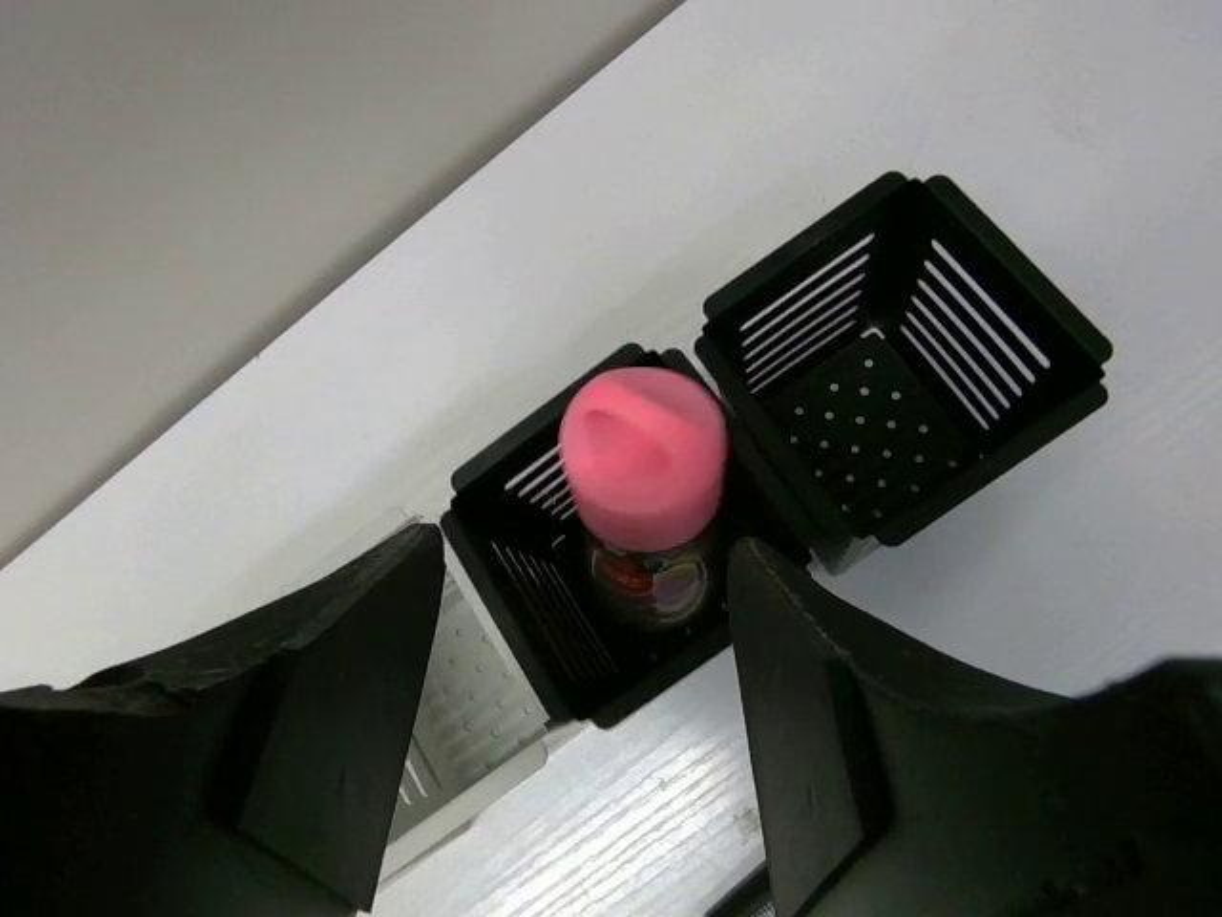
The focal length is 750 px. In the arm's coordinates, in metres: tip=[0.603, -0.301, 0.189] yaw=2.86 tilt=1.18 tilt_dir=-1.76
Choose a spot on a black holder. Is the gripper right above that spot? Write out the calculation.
Black holder: at (892, 358)
Spot straight below the gripper: (643, 590)
Error right in the picture ≈ 0.086 m
Error up in the picture ≈ 0.099 m
Picture right, in the arm's axes = (cos(yaw), sin(yaw)) = (cos(2.86), sin(2.86)) = (-0.961, 0.278)
Picture up, in the arm's axes = (-sin(yaw), cos(yaw)) = (-0.278, -0.961)
Move = error right × picture right + error up × picture up = 0.086 × (-0.961, 0.278) + 0.099 × (-0.278, -0.961) = (-0.110, -0.071) m
Goal = tip + move = (0.603, -0.301) + (-0.110, -0.071) = (0.493, -0.372) m
Length of the move = √((-0.110)² + (-0.071)²) = 0.131 m
Lined up (within 0.02 m)? 0.131 ≥ 0.02, so no
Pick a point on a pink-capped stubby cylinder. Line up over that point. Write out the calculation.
Pink-capped stubby cylinder: at (642, 428)
Spot straight below the gripper: (643, 590)
Error right in the picture ≈ 0.009 m
Error up in the picture ≈ 0.032 m
Picture right, in the arm's axes = (cos(yaw), sin(yaw)) = (cos(2.86), sin(2.86)) = (-0.961, 0.278)
Picture up, in the arm's axes = (-sin(yaw), cos(yaw)) = (-0.278, -0.961)
Move = error right × picture right + error up × picture up = 0.009 × (-0.961, 0.278) + 0.032 × (-0.278, -0.961) = (-0.018, -0.028) m
Goal = tip + move = (0.603, -0.301) + (-0.018, -0.028) = (0.585, -0.329) m
Length of the move = √((-0.018)² + (-0.028)²) = 0.033 m
Lined up already (within 0.02 m)? 0.033 ≥ 0.02, so no
